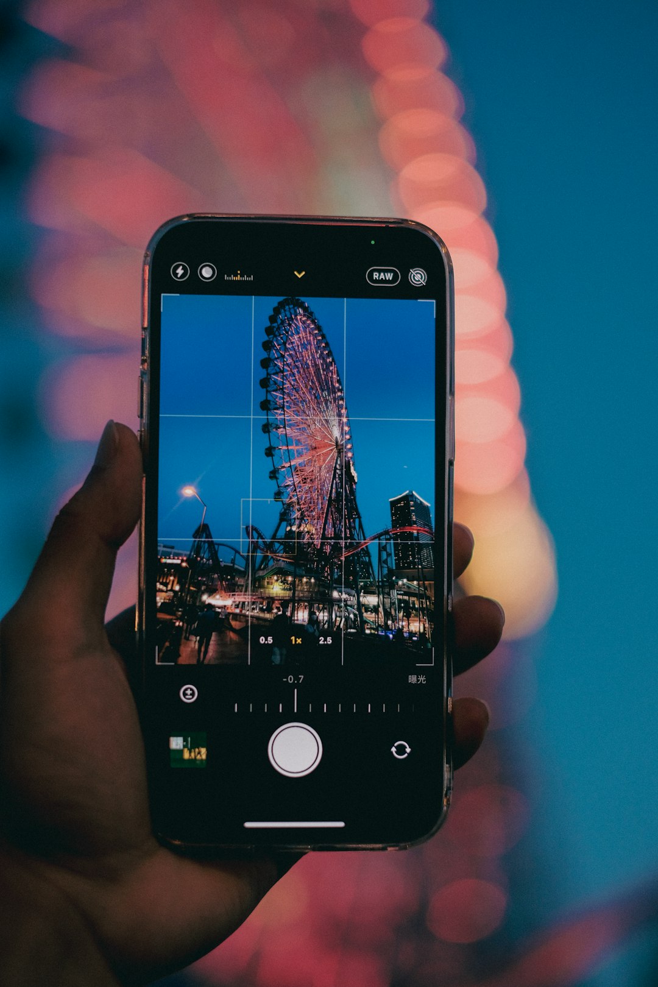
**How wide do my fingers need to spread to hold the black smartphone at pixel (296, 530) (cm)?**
Approximately 8 centimeters

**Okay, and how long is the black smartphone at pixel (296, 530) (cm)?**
Approximately 16 centimeters

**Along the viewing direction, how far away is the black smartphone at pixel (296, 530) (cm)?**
Approximately 20 centimeters

